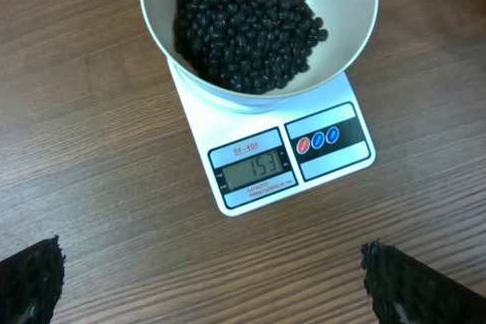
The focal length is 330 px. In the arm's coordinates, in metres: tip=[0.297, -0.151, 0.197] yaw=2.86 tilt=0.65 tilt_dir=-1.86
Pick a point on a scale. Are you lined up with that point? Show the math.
Scale: pixel (277, 148)
Spot straight below the gripper: (219, 225)
Gap right in the picture ≈ 0.051 m
Gap up in the picture ≈ 0.068 m
Picture right, in the arm's axes = (cos(yaw), sin(yaw)) = (cos(2.86), sin(2.86)) = (-0.961, 0.278)
Picture up, in the arm's axes = (-sin(yaw), cos(yaw)) = (-0.278, -0.961)
Move = gap right × picture right + gap up × picture up = 0.051 × (-0.961, 0.278) + 0.068 × (-0.278, -0.961) = (-0.068, -0.051) m
Target = tip + move = (0.297, -0.151) + (-0.068, -0.051) = (0.229, -0.202) m
Distance to move = √((-0.068)² + (-0.051)²) = 0.085 m
Lined up (within 0.02 m)? 0.085 ≥ 0.02, so no
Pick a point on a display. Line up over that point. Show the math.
Display: pixel (244, 173)
Spot straight below the gripper: (219, 225)
Gap right in the picture ≈ 0.022 m
Gap up in the picture ≈ 0.046 m
Picture right, in the arm's axes = (cos(yaw), sin(yaw)) = (cos(2.86), sin(2.86)) = (-0.961, 0.278)
Picture up, in the arm's axes = (-sin(yaw), cos(yaw)) = (-0.278, -0.961)
Move = gap right × picture right + gap up × picture up = 0.022 × (-0.961, 0.278) + 0.046 × (-0.278, -0.961) = (-0.034, -0.038) m
Target = tip + move = (0.297, -0.151) + (-0.034, -0.038) = (0.263, -0.189) m
Distance to move = √((-0.034)² + (-0.038)²) = 0.051 m
Lined up to begin with (within 0.02 m)? 0.051 ≥ 0.02, so no
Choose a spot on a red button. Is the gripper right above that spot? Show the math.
Red button: pixel (304, 142)
Spot straight below the gripper: (219, 225)
Gap right in the picture ≈ 0.075 m
Gap up in the picture ≈ 0.074 m
Picture right, in the arm's axes = (cos(yaw), sin(yaw)) = (cos(2.86), sin(2.86)) = (-0.961, 0.278)
Picture up, in the arm's axes = (-sin(yaw), cos(yaw)) = (-0.278, -0.961)
Move = gap right × picture right + gap up × picture up = 0.075 × (-0.961, 0.278) + 0.074 × (-0.278, -0.961) = (-0.093, -0.050) m
Target = tip + move = (0.297, -0.151) + (-0.093, -0.050) = (0.204, -0.201) m
Distance to move = √((-0.093)² + (-0.050)²) = 0.106 m
Lined up (within 0.02 m)? 0.106 ≥ 0.02, so no
